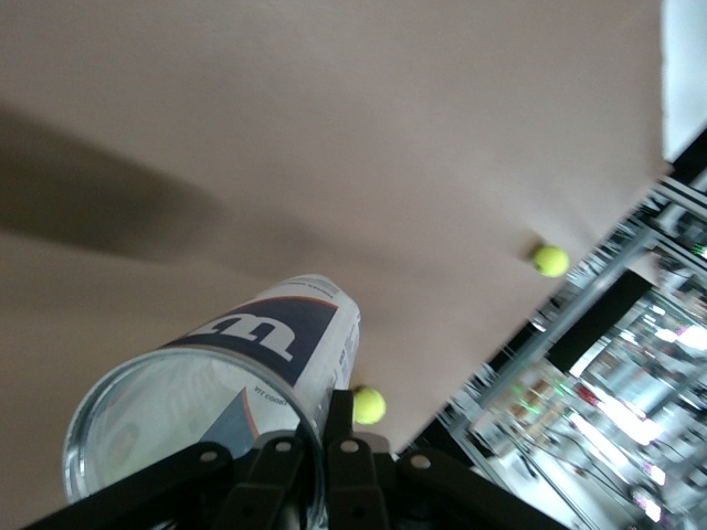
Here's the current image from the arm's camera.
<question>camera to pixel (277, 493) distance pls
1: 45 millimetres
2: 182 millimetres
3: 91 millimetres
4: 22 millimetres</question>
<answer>3: 91 millimetres</answer>
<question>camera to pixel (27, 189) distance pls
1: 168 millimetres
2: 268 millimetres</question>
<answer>2: 268 millimetres</answer>
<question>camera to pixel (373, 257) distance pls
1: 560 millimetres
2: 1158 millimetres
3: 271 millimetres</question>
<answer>1: 560 millimetres</answer>
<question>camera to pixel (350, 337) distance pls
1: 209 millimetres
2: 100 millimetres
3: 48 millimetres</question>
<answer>1: 209 millimetres</answer>
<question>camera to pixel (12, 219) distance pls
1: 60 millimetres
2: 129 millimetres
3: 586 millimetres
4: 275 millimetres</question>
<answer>4: 275 millimetres</answer>
